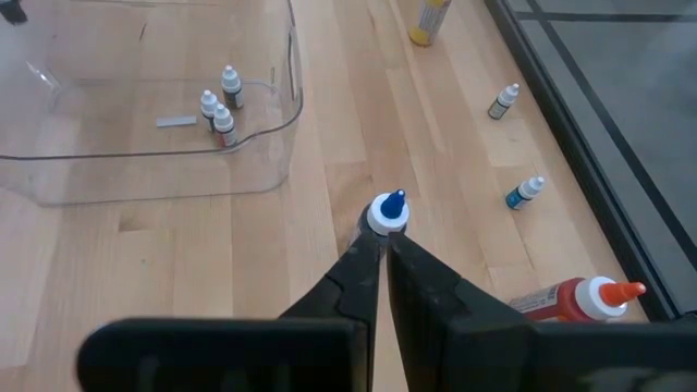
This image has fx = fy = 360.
With the gripper as reference, the blue-capped bottle located at (528, 190) sits to the right.
Centering the tool tip on the larger red bottle located at (582, 299) calls for a sideways translation of 15.4 centimetres right.
In the wrist camera image, pointing straight at the larger red bottle located at (582, 299) requires the gripper to move down.
The gripper's remaining advance to be level with the larger red bottle located at (582, 299) is 11.0 centimetres.
